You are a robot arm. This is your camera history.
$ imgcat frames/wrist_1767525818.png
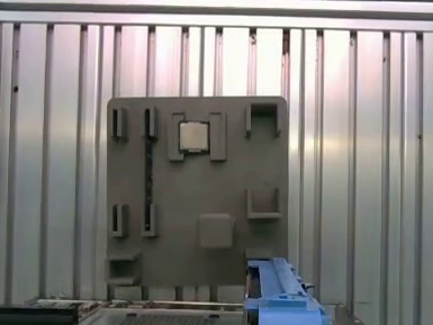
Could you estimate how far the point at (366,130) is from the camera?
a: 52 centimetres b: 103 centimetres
a

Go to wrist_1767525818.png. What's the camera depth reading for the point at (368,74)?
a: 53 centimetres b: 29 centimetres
a

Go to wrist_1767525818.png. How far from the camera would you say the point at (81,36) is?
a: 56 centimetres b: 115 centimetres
a

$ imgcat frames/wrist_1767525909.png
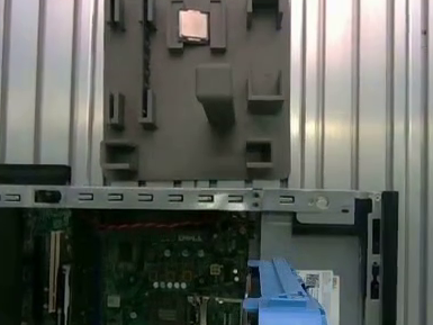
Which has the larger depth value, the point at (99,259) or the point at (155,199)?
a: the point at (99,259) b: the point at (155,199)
a

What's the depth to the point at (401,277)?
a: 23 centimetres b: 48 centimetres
b

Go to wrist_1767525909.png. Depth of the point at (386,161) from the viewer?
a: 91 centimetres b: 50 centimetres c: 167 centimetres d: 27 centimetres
b

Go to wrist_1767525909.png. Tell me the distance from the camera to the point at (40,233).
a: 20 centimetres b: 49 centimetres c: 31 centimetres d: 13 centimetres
b

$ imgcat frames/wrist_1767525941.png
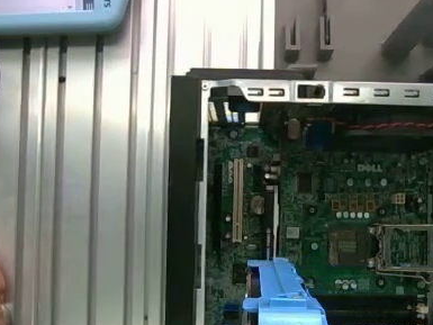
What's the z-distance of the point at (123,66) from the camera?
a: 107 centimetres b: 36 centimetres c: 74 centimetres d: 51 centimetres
d

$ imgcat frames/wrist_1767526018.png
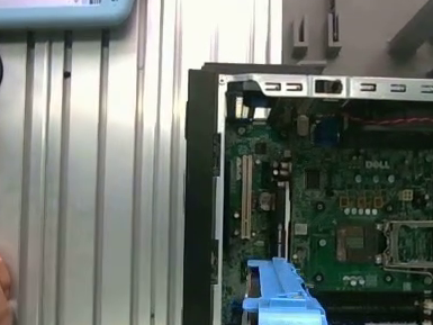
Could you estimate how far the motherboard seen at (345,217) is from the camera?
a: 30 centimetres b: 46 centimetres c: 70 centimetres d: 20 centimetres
b

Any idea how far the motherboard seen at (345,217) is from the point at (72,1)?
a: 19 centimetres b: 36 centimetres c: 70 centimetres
b

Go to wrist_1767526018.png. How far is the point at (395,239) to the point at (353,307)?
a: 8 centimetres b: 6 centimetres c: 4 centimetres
a

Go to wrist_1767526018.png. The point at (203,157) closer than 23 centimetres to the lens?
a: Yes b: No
b

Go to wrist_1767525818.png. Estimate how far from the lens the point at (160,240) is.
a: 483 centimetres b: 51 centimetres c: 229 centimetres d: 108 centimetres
b

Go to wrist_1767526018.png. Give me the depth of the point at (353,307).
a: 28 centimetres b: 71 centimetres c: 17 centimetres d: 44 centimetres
d

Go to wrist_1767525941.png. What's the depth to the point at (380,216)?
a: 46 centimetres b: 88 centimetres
a

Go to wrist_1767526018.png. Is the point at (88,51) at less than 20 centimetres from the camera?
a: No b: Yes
a

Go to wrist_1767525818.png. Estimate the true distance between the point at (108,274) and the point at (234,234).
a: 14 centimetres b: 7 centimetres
a

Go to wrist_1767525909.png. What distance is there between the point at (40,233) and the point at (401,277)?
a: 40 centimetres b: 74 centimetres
a

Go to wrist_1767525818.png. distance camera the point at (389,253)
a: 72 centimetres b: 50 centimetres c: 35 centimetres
b

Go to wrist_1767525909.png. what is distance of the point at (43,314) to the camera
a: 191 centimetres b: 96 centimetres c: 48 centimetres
c

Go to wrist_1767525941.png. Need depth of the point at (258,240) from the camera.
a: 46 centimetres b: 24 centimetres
a

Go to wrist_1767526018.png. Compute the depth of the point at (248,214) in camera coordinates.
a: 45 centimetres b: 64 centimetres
a

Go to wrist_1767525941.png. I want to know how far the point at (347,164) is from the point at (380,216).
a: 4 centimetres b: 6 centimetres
b

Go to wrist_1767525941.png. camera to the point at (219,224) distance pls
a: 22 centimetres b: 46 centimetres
b

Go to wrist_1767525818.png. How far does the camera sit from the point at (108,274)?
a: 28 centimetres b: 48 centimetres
b

